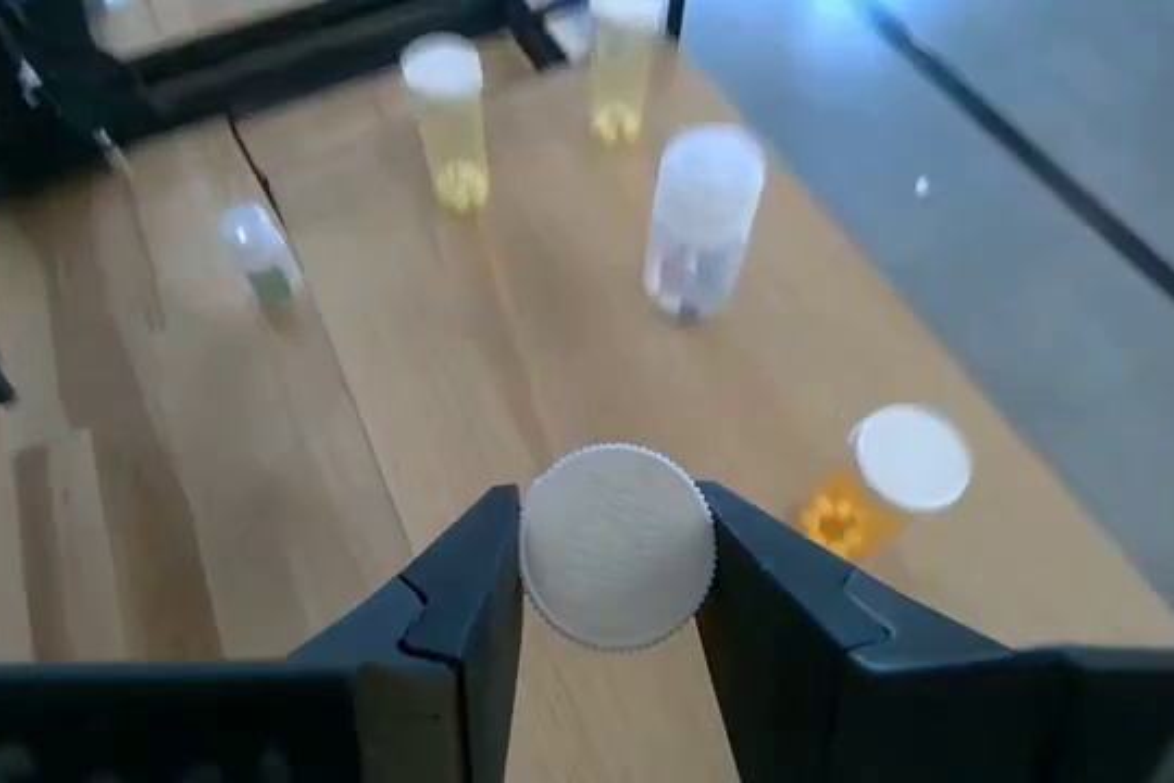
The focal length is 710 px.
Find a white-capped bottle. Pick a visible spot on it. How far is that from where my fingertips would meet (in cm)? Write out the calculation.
Where the fingertips would meet: at (613, 511), depth ~ 10.9 cm
White-capped bottle: at (620, 542), depth ~ 8.9 cm
Ahead = object depth - fingertip depth = 8.9 - 10.9 = -2.0 cm
Right of the fingertips ~ -0.1 cm
Down from the fingertips ~ 0.1 cm
Straight-line distance = sqrt(ahead**2 + right**2 + down**2) = sqrt((-2.0)**2 + (-0.1)**2 + 0.1**2) = 2.0 cm
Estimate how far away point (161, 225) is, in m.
0.477
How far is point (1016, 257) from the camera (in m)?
1.475
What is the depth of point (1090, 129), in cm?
164.7
